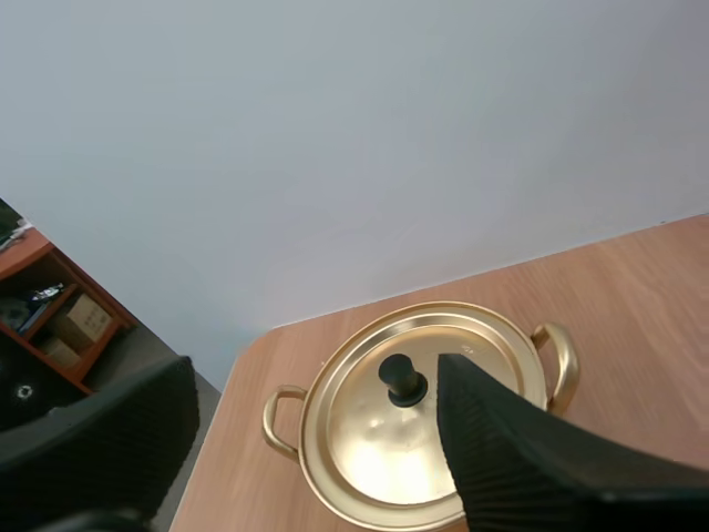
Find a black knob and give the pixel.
column 403, row 377
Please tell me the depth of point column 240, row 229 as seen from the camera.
446 mm
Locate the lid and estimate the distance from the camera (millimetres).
column 366, row 432, 280 mm
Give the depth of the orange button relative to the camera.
Not in this picture
